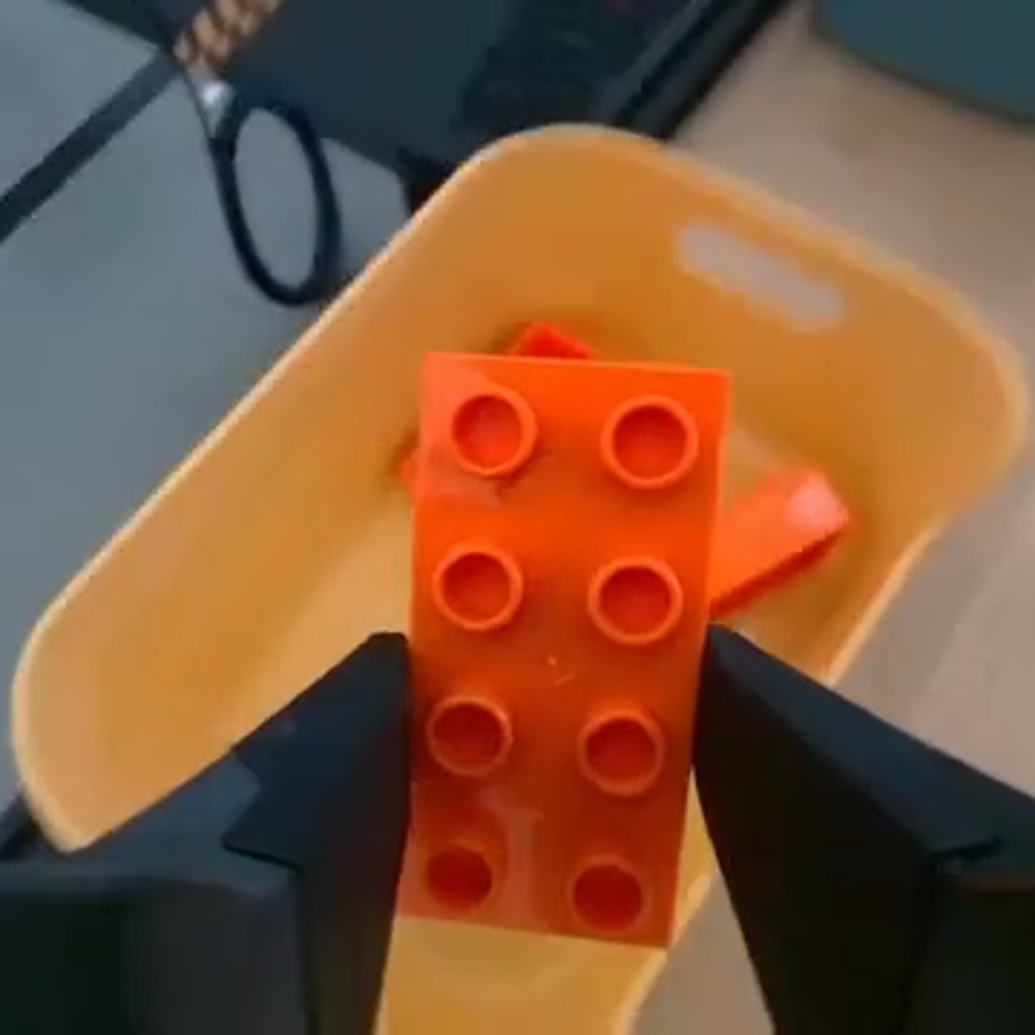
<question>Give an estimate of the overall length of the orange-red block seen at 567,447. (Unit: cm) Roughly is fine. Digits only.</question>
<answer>6</answer>
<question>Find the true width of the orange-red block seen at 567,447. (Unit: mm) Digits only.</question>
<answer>29</answer>
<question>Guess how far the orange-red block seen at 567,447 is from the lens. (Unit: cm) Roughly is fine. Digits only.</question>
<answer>9</answer>
